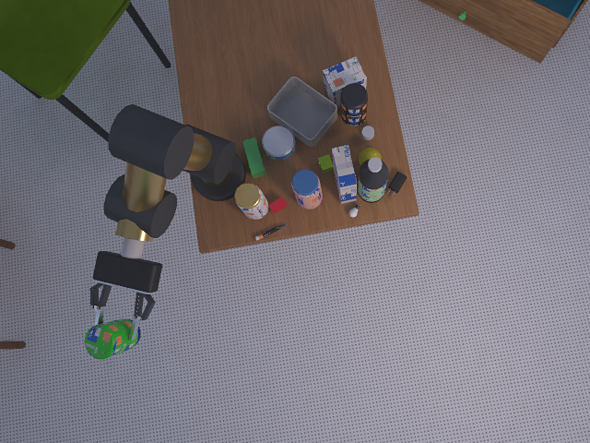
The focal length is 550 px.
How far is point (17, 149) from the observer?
2.25 m

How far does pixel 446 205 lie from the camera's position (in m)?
2.04

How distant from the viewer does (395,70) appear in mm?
2165

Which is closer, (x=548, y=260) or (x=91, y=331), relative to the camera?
(x=91, y=331)

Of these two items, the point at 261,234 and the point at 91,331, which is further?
the point at 261,234

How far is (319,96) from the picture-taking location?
1.42m

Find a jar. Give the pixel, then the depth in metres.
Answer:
[251, 200], 1.295 metres

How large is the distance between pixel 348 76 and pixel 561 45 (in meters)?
1.22

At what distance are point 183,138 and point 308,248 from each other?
1.10 metres

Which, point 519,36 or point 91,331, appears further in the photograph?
point 519,36

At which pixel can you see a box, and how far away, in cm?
(343, 77), 136.8 cm

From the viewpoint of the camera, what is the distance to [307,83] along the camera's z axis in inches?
58.20

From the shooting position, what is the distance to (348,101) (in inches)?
52.24

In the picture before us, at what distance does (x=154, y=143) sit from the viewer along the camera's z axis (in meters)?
0.97

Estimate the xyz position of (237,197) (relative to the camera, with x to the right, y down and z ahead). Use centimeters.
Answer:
(-13.4, -5.7, 130.0)

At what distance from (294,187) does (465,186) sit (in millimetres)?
1000

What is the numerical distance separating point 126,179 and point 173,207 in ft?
0.52

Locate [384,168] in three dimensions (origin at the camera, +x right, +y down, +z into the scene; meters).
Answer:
(0.202, -0.119, 1.234)

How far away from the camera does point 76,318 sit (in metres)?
2.08

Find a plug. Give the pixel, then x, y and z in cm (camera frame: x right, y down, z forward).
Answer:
(397,183), at (25.8, -9.6, 137.9)
